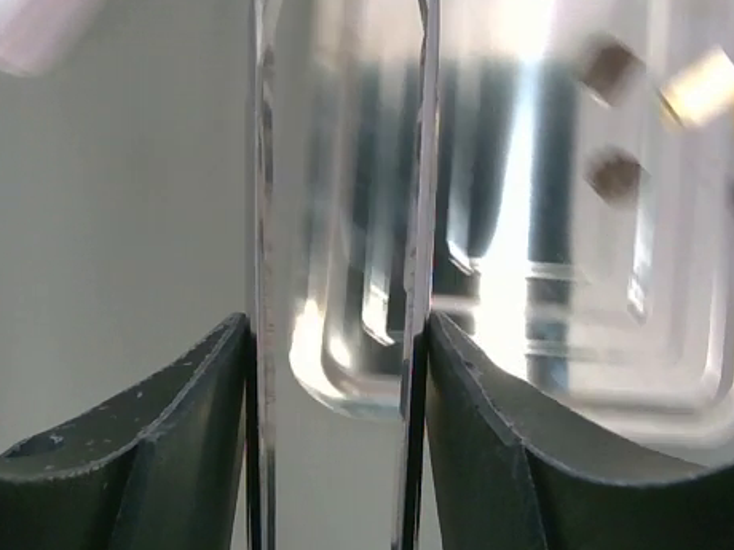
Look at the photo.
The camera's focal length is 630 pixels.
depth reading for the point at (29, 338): 36 centimeters
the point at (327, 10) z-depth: 35 centimeters
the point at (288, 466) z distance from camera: 37 centimeters
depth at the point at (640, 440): 36 centimeters
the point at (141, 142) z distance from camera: 36 centimeters
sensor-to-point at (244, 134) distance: 36 centimeters
